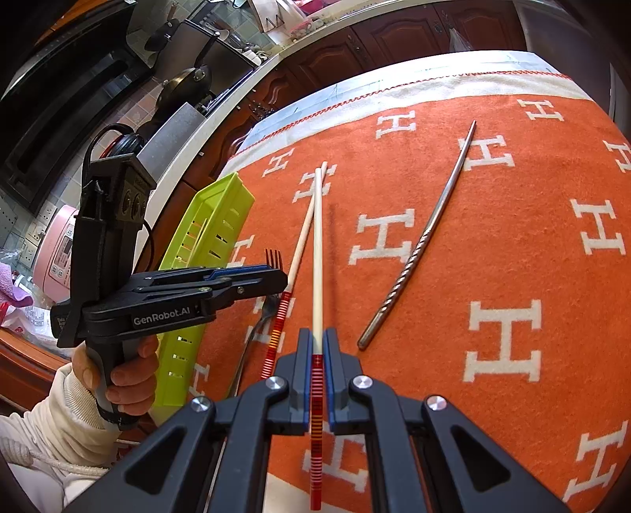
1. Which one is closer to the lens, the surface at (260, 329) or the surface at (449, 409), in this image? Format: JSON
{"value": "surface at (449, 409)"}
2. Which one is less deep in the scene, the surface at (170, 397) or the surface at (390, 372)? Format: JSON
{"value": "surface at (390, 372)"}
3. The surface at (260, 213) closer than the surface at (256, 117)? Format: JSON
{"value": true}
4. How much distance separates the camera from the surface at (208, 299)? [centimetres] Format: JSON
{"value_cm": 12.2}
